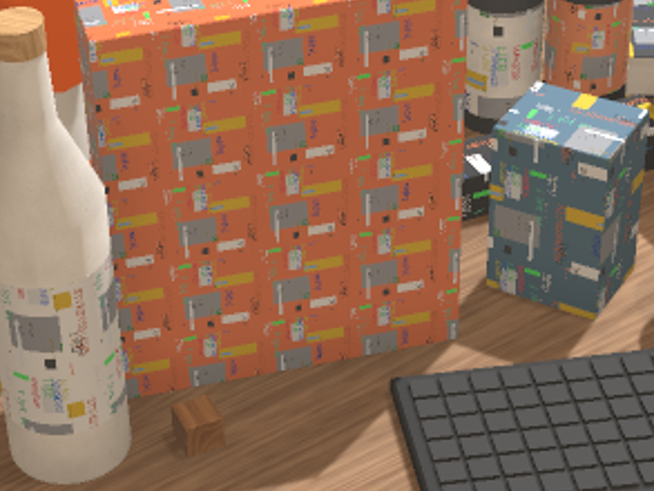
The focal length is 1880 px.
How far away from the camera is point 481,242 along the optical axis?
1.325 meters

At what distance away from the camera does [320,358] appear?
1.217 meters

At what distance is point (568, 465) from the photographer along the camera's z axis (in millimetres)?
1122

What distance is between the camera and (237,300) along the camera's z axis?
3.844ft

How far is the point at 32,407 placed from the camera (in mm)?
1099

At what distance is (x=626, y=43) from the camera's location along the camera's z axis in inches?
54.63

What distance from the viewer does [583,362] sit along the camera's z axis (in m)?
1.193
